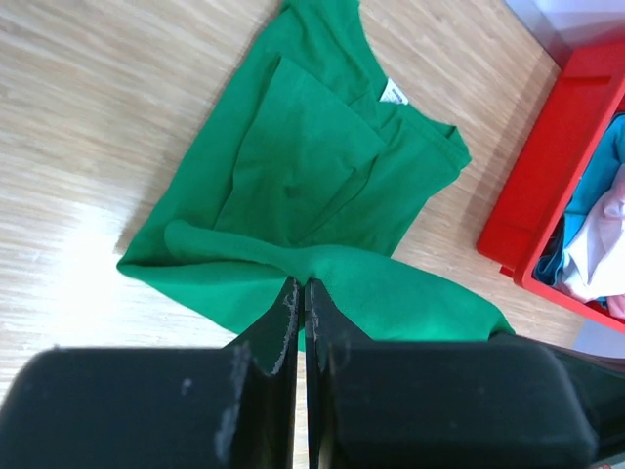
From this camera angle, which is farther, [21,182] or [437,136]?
[437,136]

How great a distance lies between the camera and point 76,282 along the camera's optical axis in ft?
0.843

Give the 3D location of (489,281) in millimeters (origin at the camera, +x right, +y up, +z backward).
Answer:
(232, -59, -502)

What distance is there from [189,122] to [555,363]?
26.6cm

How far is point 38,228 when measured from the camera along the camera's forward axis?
236 millimetres

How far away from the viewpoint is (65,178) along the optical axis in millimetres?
235

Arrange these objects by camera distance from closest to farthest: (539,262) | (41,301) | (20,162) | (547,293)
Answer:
(20,162) → (41,301) → (547,293) → (539,262)

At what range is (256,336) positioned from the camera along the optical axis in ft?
0.284

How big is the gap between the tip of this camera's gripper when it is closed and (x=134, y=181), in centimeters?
16.7

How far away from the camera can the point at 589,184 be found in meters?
0.521

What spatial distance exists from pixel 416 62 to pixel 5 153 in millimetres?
312

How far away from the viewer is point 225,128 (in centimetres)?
27.0

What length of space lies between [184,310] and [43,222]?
11.4 centimetres

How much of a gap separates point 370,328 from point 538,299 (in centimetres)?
51.7

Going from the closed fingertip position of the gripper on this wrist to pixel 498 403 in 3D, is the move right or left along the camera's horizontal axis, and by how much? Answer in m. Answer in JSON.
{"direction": "right", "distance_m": 0.019}

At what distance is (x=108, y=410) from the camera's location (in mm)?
30

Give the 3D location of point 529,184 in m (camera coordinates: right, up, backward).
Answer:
(0.241, 0.058, -0.424)

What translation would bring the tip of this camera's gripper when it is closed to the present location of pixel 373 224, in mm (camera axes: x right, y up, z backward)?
(58, 30, -201)

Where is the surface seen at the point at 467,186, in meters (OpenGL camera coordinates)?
(0.170, 0.056, -0.422)

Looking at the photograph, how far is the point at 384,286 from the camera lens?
0.614 feet

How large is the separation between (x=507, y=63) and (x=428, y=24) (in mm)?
119

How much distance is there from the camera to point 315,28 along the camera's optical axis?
0.277 metres

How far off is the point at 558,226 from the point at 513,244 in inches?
6.10

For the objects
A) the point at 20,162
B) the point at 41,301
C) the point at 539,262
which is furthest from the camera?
the point at 539,262

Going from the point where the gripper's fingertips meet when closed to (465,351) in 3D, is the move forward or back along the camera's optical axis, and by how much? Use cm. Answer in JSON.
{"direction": "back", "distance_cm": 11.5}

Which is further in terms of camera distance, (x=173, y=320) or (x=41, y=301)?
(x=173, y=320)
